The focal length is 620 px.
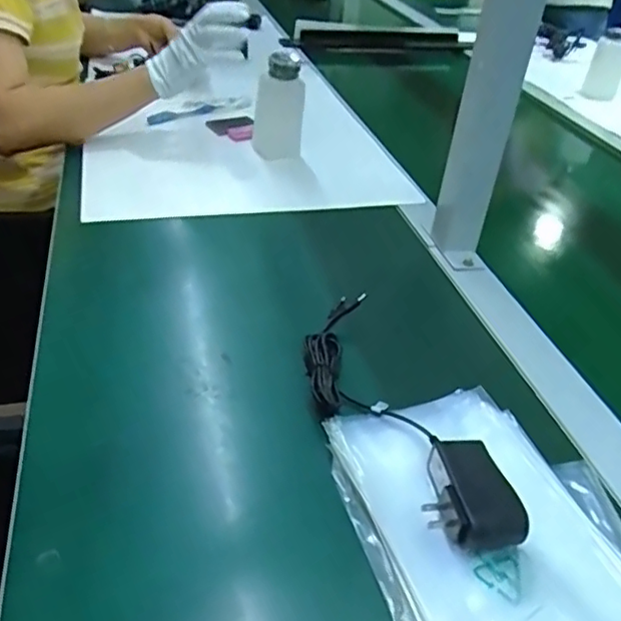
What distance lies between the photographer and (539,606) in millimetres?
366

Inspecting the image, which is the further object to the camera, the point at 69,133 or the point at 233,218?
the point at 69,133

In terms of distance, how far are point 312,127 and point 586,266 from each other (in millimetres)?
1810

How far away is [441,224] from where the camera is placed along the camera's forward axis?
689 mm

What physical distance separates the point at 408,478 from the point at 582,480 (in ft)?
0.432

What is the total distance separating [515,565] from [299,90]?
0.641 m

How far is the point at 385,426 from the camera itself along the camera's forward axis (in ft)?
1.538

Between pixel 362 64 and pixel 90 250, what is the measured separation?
1055 millimetres

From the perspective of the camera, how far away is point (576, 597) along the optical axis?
1.206ft

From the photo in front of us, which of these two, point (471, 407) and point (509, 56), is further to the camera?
point (509, 56)

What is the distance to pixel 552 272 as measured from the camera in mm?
2416

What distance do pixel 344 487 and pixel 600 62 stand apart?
1140 mm

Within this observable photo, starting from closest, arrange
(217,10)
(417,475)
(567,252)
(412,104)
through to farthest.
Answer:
1. (417,475)
2. (217,10)
3. (412,104)
4. (567,252)

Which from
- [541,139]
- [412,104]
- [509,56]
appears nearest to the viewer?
[509,56]

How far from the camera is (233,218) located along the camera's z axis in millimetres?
721

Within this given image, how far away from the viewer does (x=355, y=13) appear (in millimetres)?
2533

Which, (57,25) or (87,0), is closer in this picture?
(57,25)

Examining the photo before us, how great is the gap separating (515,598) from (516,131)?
1752mm

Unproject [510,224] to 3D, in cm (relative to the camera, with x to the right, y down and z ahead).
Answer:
(73.5, -31.5, 227.4)

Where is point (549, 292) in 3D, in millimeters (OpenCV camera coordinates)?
(942, -69, 2440)

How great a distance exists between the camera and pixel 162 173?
0.824 metres

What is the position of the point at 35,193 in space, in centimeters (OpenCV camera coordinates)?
(-42.7, -18.1, 96.0)

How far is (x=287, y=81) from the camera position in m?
0.808
